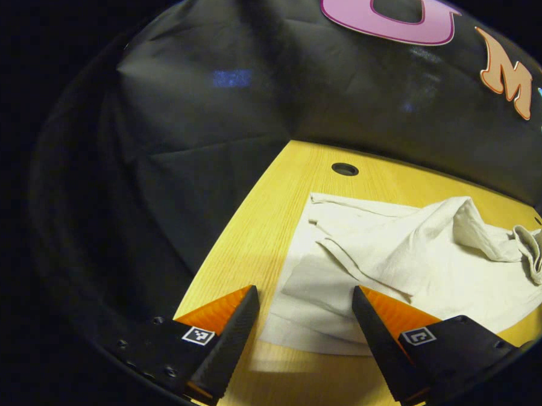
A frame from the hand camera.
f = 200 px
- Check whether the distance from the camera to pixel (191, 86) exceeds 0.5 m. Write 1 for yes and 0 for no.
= 0
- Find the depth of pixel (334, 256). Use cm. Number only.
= 17.1
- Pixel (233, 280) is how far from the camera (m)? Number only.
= 0.164
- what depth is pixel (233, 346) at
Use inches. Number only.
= 2.8
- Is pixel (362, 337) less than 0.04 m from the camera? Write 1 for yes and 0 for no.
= 0
